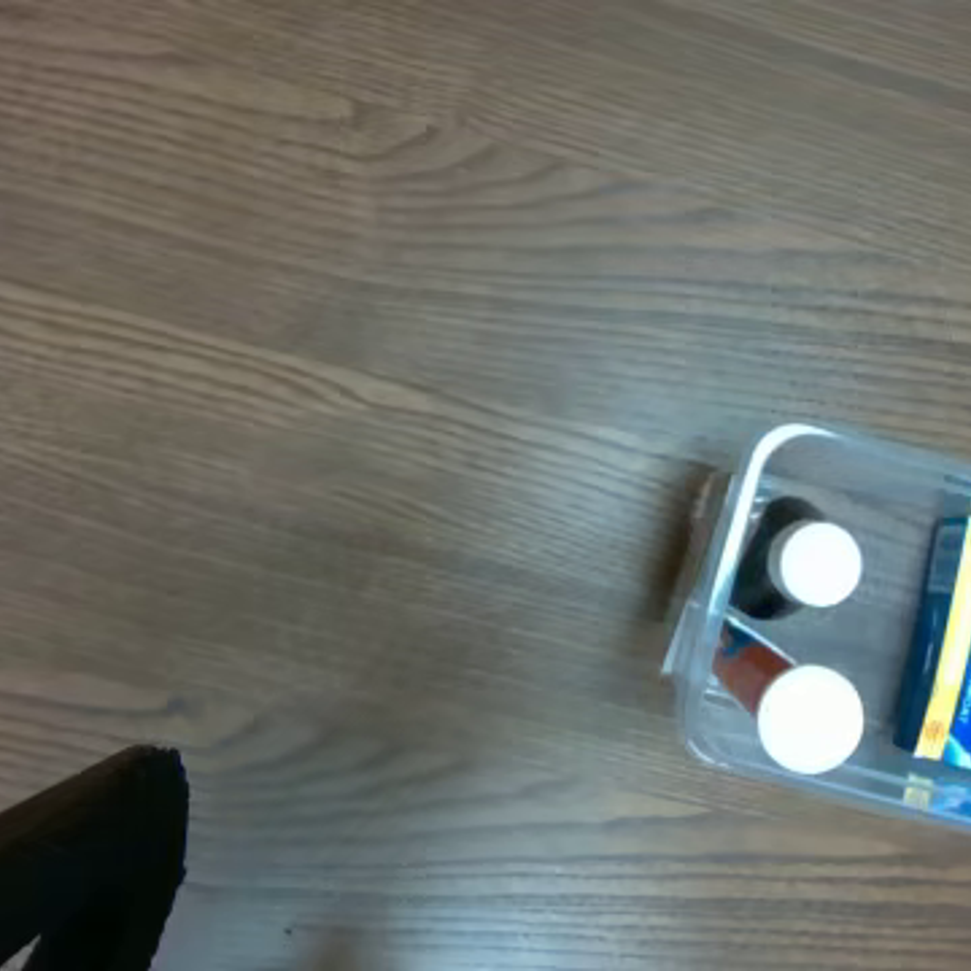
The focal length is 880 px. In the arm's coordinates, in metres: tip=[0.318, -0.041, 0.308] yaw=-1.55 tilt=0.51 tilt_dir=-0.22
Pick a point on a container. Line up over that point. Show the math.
Container: at (888, 489)
Where the gripper would land: (509, 585)
Gap right in the image: about 0.185 m
Gap up in the image: about 0.047 m
Image right, in the arm's axes = (cos(yaw), sin(yaw)) = (cos(-1.55), sin(-1.55)) = (0.021, -1.000)
Image up, in the arm's axes = (-sin(yaw), cos(yaw)) = (1.000, 0.021)
Move = gap right * image right + gap up * image up = 0.185 * (0.021, -1.000) + 0.047 * (1.000, 0.021) = (0.051, -0.184) m
New position = tip + move = (0.318, -0.041) + (0.051, -0.184) = (0.369, -0.225) m
Distance to move = sqrt(0.051^2 + (-0.184)^2) = 0.191 m
Lined up before the move (within 0.02 m)? 0.191 >= 0.02, so no
